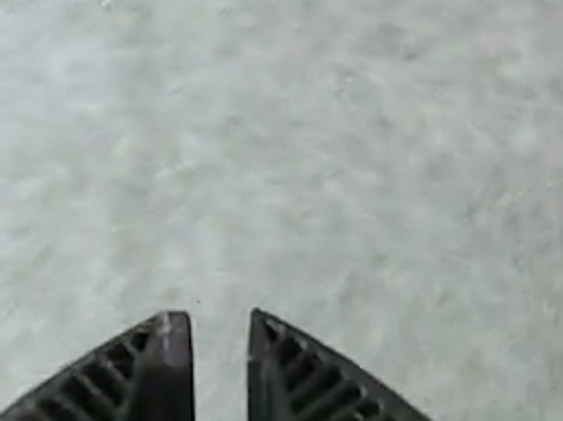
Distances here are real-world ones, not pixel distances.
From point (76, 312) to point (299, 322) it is 8.8 cm.
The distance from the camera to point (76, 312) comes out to 36.5 cm.
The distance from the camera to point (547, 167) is 36.9 cm.
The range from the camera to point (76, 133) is 39.4 cm.
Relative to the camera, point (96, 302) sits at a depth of 36.6 cm.
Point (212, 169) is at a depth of 38.3 cm.
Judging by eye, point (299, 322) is 35.6 cm from the camera.
